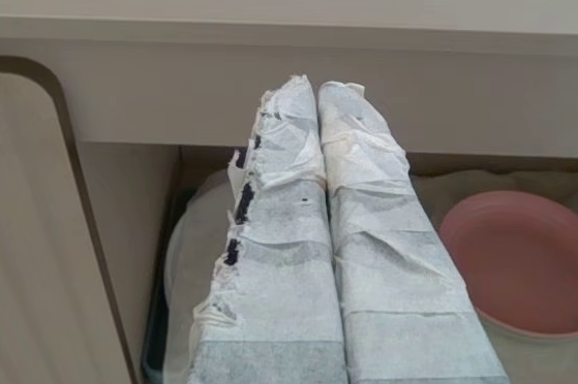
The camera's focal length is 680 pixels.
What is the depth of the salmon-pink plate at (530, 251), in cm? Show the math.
Actual span ~ 18.0 cm
Opposite edges: (501, 190), (571, 334)
Span in the image = sqrt((571 - 501)**2 + (334 - 190)**2) = 160 px
Depth = focal length * actual span / span in the image = 680 * 18.0 / 160 = 76.5 cm
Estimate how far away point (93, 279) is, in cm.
52.0
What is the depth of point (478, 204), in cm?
78.8
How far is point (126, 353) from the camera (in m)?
0.609
